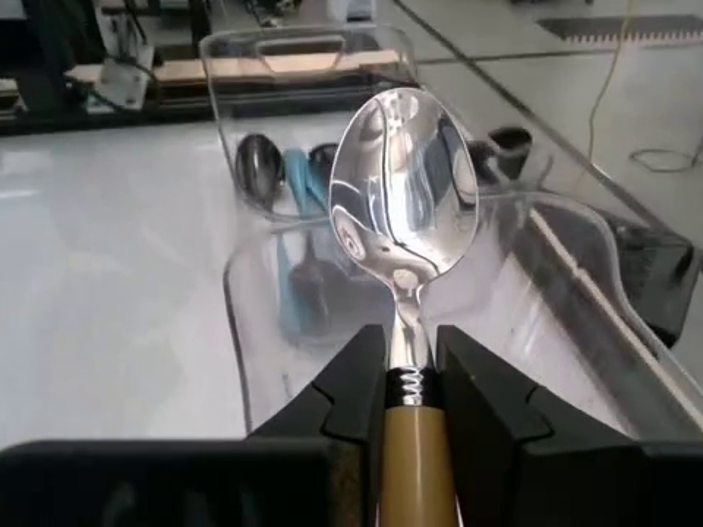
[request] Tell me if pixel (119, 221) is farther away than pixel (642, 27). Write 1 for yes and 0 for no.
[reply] 0
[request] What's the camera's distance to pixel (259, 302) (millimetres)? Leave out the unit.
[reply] 321
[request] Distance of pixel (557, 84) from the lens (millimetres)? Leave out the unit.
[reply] 2771
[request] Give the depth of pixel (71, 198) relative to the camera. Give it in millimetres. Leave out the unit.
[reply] 406
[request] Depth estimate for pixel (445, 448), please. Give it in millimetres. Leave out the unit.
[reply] 84
